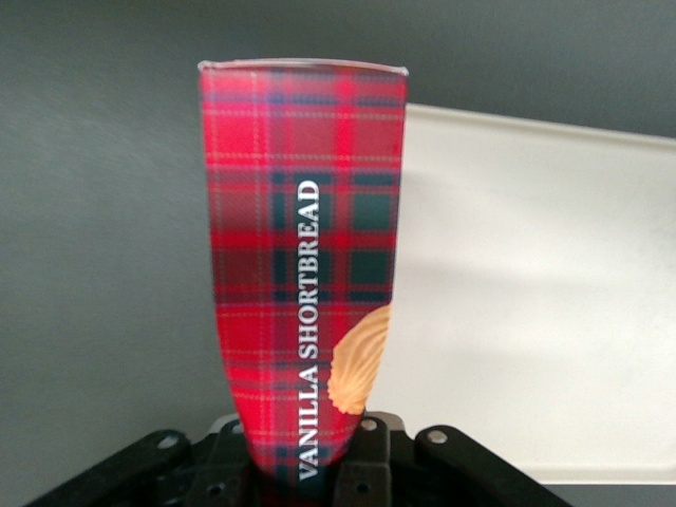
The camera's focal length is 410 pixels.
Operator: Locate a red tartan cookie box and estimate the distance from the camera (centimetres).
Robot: (305, 265), 8.5 centimeters
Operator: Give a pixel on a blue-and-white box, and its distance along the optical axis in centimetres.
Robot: This image doesn't seem to have a blue-and-white box in it.
